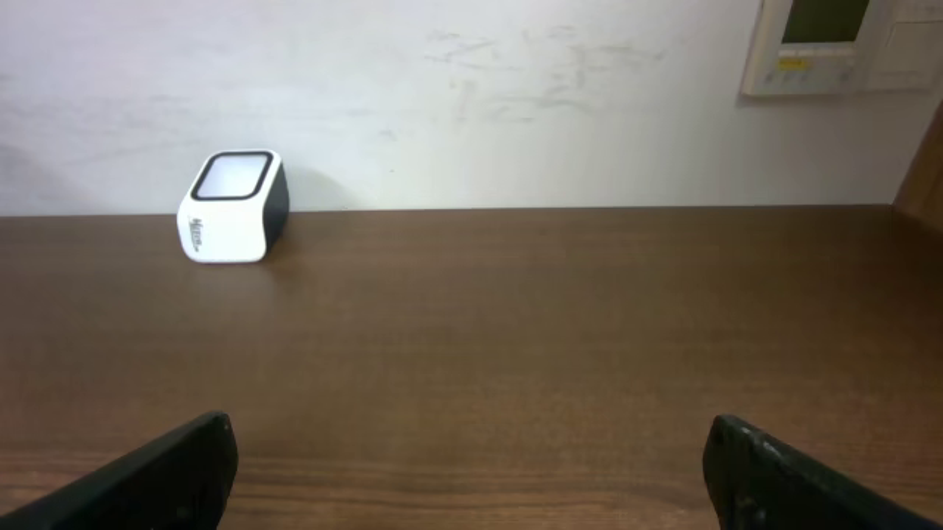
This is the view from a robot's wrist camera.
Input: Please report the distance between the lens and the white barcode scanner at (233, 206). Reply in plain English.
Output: Estimated at 49.2 cm.
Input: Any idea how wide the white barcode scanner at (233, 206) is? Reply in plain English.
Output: Probably around 11.5 cm.
